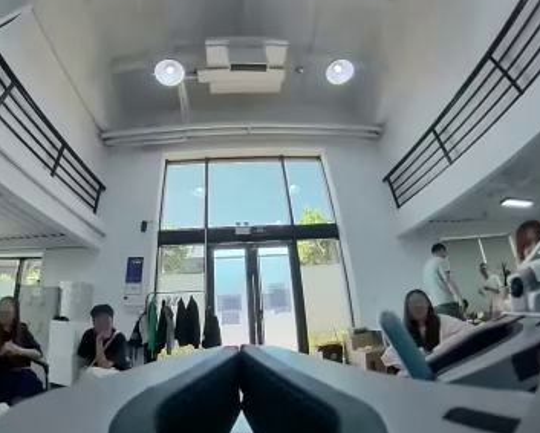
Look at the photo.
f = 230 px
In the depth comparison of point <352, 112> and point <421, 277>, the closer one is point <421, 277>.
Seen from the camera, of point <372, 146> and point <100, 74> the further one is point <372, 146>.
Straight-line distance, point <352, 112> to point <57, 346>: 24.9 ft.
Looking through the camera, point <98, 115> is about 12.1 ft away.
